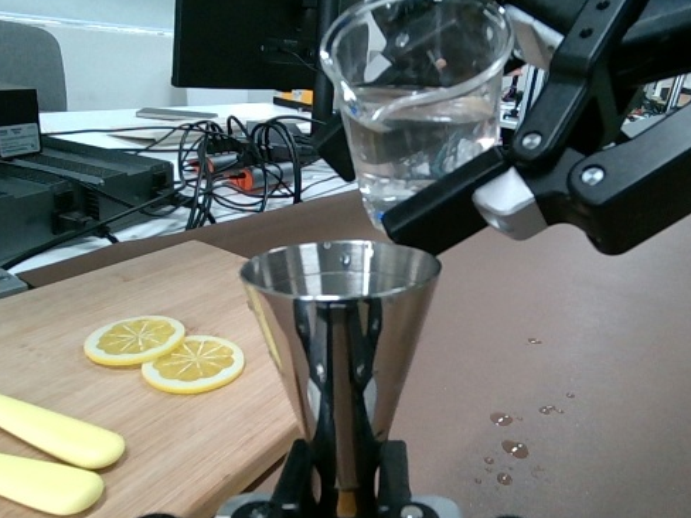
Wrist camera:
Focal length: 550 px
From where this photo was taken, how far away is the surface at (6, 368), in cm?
32.2
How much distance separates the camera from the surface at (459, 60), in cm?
15.2
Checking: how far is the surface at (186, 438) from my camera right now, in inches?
11.1
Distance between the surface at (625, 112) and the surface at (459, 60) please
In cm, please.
6.0
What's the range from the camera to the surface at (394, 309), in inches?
4.3
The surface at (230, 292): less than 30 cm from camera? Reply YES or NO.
NO
